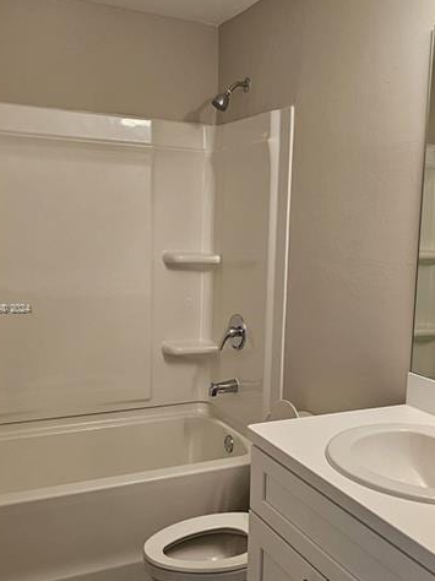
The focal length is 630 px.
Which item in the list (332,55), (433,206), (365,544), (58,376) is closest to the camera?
(365,544)

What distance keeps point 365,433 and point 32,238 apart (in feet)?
6.23

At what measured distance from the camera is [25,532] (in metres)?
2.33

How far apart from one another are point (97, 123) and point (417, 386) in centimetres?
192

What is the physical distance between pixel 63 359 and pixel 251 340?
36.5 inches

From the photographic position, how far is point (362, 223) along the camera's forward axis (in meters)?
2.19

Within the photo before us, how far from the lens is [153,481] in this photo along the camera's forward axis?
249 cm

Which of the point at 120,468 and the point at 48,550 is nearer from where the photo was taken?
the point at 48,550

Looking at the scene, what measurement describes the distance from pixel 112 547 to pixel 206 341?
1.21m

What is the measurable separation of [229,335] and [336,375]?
2.62 ft

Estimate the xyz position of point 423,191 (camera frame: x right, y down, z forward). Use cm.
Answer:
(63, -30, 192)

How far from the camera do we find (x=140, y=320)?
322cm

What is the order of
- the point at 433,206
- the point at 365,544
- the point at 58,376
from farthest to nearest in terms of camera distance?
the point at 58,376, the point at 433,206, the point at 365,544

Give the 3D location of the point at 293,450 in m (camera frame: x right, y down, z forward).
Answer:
(0.19, 0.40, 1.56)

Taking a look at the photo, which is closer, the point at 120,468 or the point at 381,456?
the point at 381,456

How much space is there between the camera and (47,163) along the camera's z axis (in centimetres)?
296

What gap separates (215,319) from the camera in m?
3.35

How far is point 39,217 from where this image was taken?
296 cm

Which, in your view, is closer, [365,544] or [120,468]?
[365,544]

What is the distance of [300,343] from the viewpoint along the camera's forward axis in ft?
8.50

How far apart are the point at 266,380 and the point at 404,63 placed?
4.66ft

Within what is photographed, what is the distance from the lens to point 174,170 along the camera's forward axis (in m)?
3.23

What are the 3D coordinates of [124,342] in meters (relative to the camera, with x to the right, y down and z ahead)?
(-0.47, 0.26, 3.19)
